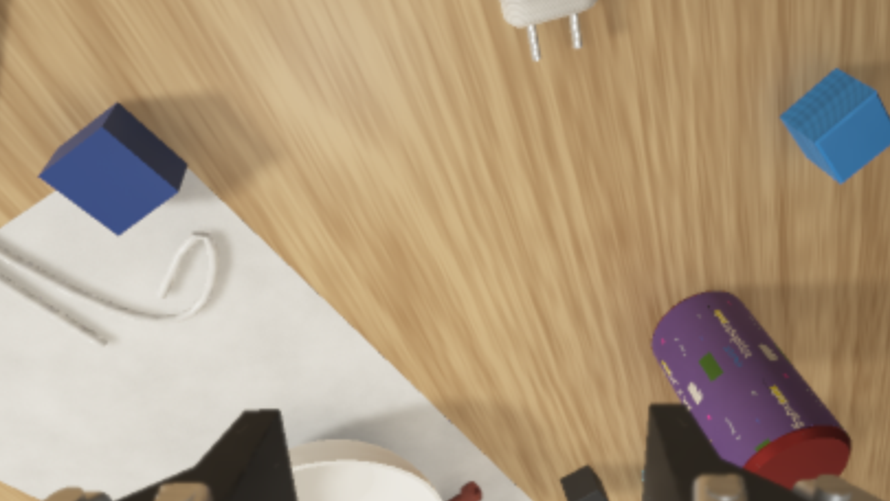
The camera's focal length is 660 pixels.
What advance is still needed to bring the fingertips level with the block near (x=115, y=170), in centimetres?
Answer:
Approximately 16.6 centimetres.
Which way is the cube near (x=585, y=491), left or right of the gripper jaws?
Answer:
Right!
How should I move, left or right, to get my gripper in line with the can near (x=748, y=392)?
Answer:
Going by the photo, right.
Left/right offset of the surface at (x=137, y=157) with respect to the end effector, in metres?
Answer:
Roughly 0.141 metres left for the surface at (x=137, y=157).
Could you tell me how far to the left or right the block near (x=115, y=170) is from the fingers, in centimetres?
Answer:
From here, 15.1 centimetres left.
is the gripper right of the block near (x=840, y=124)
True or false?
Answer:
false
